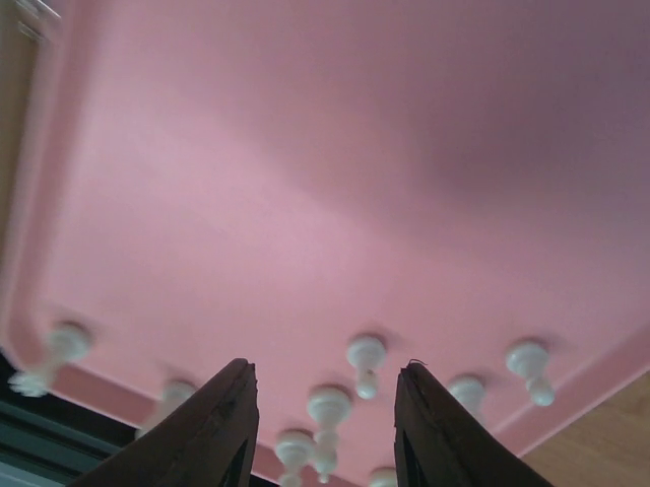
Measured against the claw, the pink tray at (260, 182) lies left.
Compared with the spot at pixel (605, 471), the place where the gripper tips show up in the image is higher.
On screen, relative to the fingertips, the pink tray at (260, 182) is higher.
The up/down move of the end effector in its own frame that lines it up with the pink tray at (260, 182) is 3.2 cm up.
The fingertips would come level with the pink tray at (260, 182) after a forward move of 5.7 cm.
